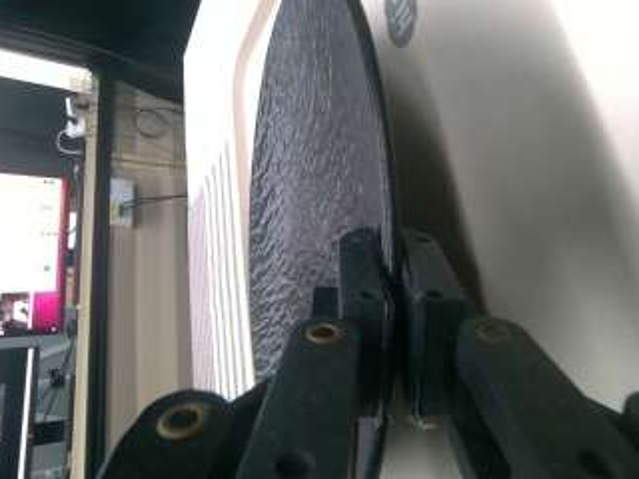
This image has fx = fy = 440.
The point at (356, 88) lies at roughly 12.6 centimetres from the camera.
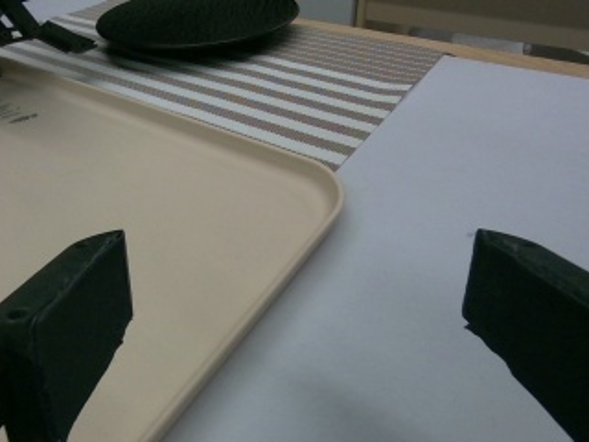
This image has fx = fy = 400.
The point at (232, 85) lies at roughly 32.7 centimetres from the camera.
